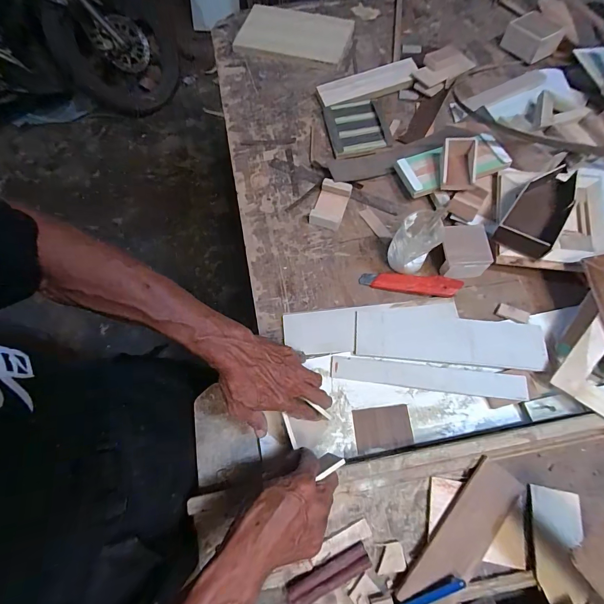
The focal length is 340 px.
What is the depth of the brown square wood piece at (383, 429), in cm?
46.0
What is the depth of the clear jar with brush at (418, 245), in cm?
50.8
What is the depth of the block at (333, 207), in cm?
58.4
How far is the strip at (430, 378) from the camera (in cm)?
47.4
